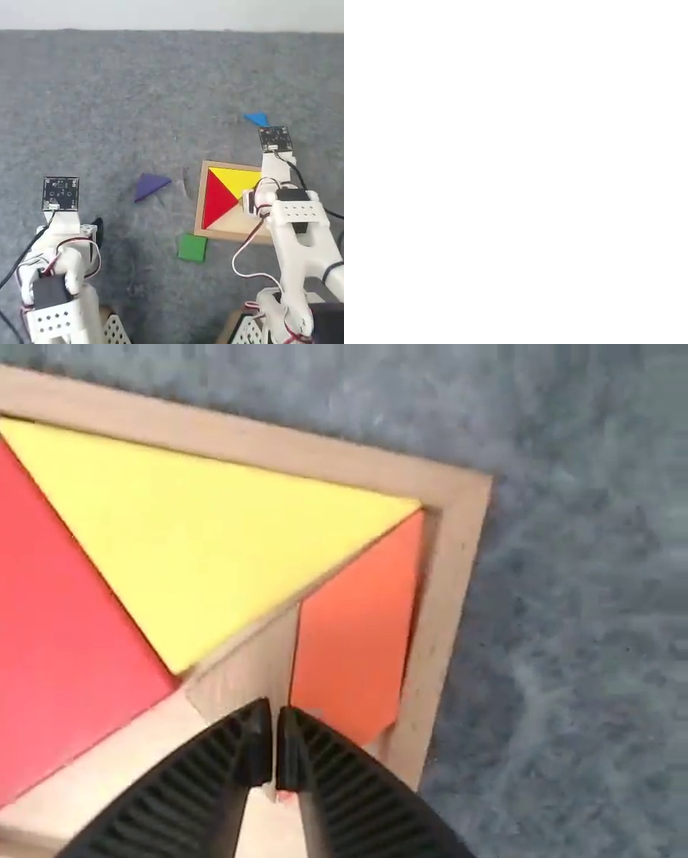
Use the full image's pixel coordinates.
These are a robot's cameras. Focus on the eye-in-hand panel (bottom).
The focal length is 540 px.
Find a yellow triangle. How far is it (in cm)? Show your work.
Position in the image: (196, 536)
Edges: (167, 664), (208, 459)
Apparent span = sqrt((208 - 167)**2 + (664 - 459)**2) = 209 px
Real span ~ 4.7 cm
Distance from the camera = focal length * real span / apparent span = 540 * 4.7 / 209 = 12.1 cm
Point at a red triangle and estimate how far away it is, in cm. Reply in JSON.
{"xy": [40, 643], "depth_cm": 12.4}
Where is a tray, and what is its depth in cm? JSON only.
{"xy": [243, 437], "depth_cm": 11.9}
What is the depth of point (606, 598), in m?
0.133
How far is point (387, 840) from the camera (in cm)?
8.7
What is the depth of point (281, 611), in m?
0.125
